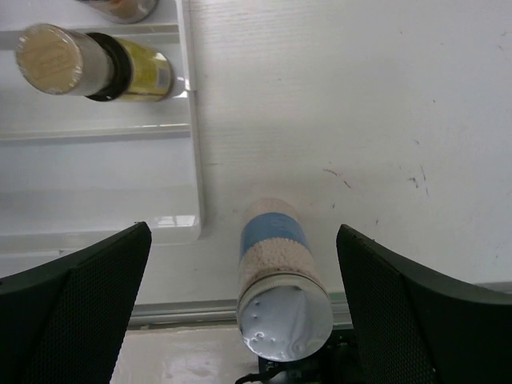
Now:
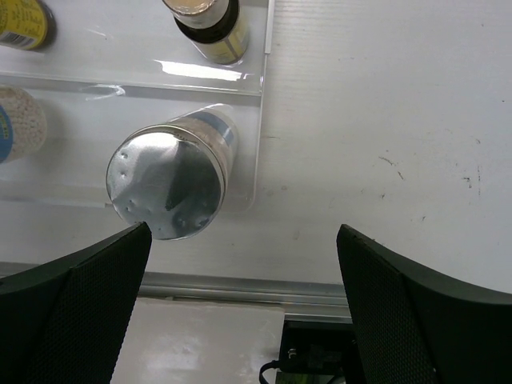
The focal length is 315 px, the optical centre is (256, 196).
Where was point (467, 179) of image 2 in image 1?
[413, 180]
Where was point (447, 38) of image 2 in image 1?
[369, 48]
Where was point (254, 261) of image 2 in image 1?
[219, 282]
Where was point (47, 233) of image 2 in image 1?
hidden
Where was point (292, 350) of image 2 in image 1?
[270, 364]
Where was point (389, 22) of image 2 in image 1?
[309, 41]
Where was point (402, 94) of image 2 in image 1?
[335, 106]
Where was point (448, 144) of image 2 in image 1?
[388, 149]
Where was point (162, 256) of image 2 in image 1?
hidden
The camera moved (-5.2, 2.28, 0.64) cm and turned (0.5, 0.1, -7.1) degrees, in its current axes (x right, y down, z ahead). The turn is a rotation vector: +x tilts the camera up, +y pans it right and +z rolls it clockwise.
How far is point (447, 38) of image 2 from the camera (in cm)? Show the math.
Match in image 1: (369, 48)
Lens distortion: small
With the camera's turn undone = (369, 48) rotated by (-0.5, -0.1, 7.1) degrees = (385, 66)
Shift in x = 385 − 447 = -62 px
Pixels from centre = 385 − 256 = 129 px
Depth = (focal length × move right − pixels from centre × move ahead) / shift = (315 × (-5.2) − 129 × 0.64) / (-62) = (-1638 − 82.56) / (-62) = -1720.56 / (-62) = 27.8 cm
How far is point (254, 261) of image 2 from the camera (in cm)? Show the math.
Match in image 1: (219, 282)
Lens distortion: small
With the camera's turn undone = (219, 282) rotated by (-0.5, -0.1, 7.1) degrees = (208, 280)
Shift in x = 208 − 254 = -46 px
Pixels from centre = 208 − 256 = -48 px
Depth = (focal length × move right − pixels from centre × move ahead) / shift = (315 × (-5.2) − (-48) × 0.64) / (-46) = (-1638 − (-30.72)) / (-46) = -1607.28 / (-46) = 34.9 cm
